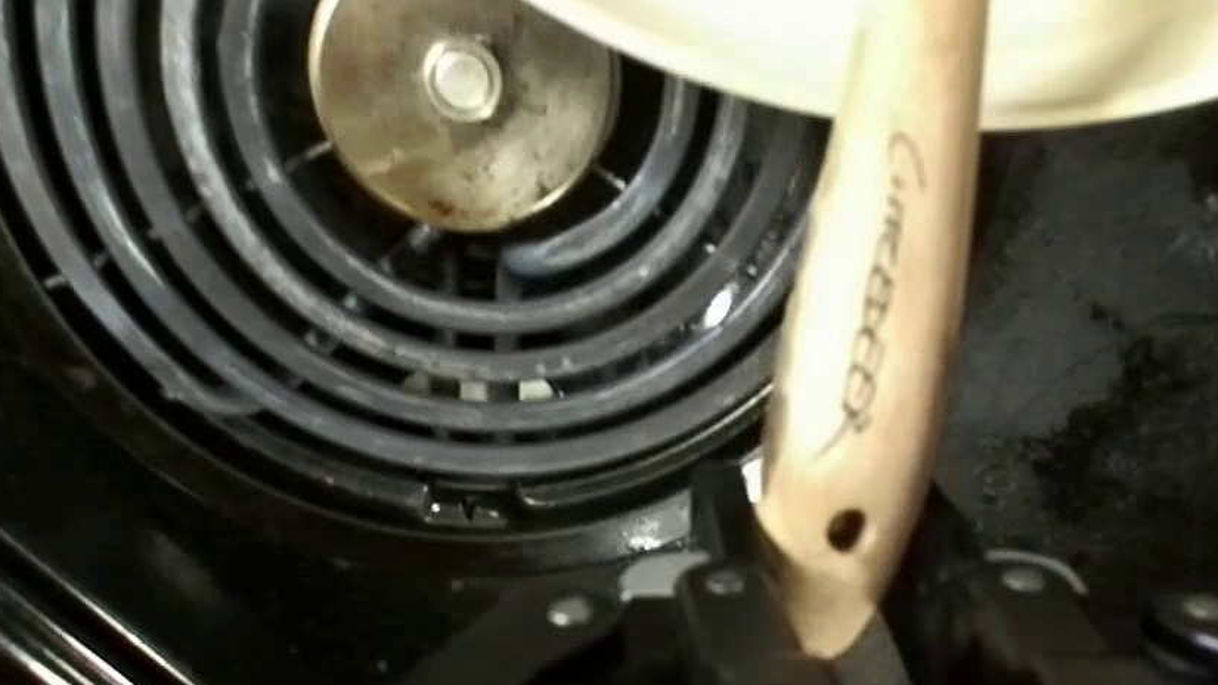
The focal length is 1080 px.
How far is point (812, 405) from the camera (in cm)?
13.9
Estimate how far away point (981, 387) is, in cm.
26.4
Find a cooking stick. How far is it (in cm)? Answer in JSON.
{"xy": [890, 273], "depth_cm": 13.3}
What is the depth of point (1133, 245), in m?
0.25
